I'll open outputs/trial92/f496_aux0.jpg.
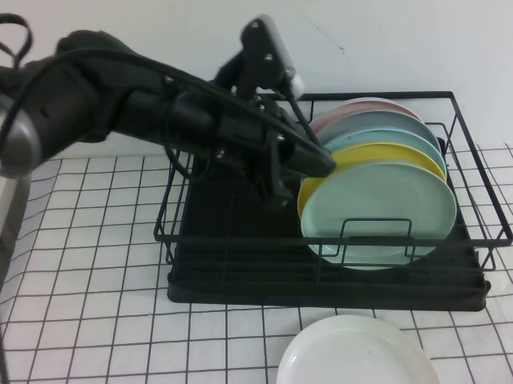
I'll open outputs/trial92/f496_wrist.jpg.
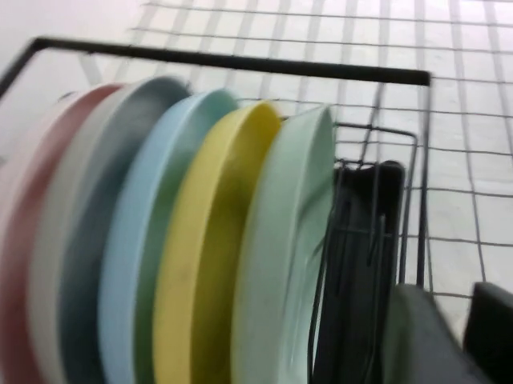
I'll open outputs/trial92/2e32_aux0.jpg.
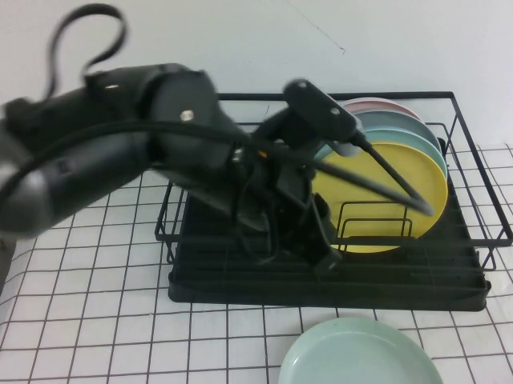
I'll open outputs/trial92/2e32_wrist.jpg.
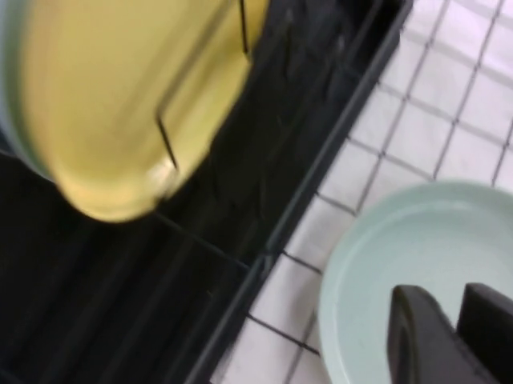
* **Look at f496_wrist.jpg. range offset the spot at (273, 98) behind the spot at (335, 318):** 6.2 inches
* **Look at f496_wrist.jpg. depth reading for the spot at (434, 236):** 15.8 inches
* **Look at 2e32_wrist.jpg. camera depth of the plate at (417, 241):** 12.7 inches
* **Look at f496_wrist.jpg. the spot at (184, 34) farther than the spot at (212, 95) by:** 13.3 inches
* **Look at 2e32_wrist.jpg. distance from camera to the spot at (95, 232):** 12.0 inches
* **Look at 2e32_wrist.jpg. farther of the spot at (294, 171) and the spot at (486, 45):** the spot at (486, 45)
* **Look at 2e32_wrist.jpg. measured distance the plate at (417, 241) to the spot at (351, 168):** 2.6 inches
